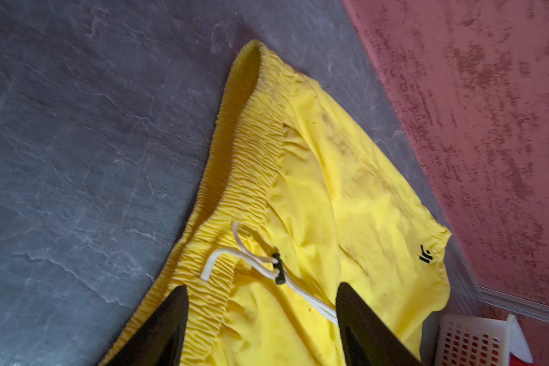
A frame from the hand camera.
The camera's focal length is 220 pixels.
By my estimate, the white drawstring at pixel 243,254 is 16.7 cm from the camera.
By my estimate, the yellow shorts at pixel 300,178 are 20.5 cm from the camera.
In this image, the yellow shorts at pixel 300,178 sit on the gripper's right.
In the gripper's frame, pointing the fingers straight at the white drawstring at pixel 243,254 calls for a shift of 1.3 cm to the left and 4.0 cm down.
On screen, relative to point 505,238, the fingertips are lower.
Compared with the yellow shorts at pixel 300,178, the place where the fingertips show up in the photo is lower.
